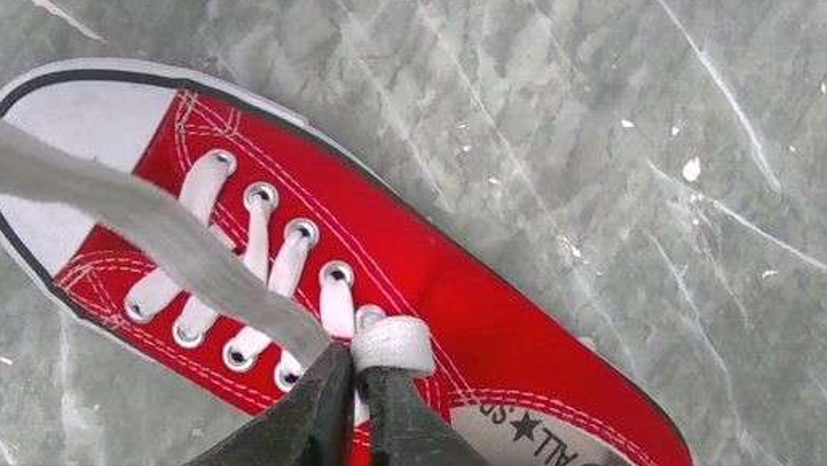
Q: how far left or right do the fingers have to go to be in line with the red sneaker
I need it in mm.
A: 48 millimeters right
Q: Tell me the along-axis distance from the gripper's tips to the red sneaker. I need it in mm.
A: 15 millimeters
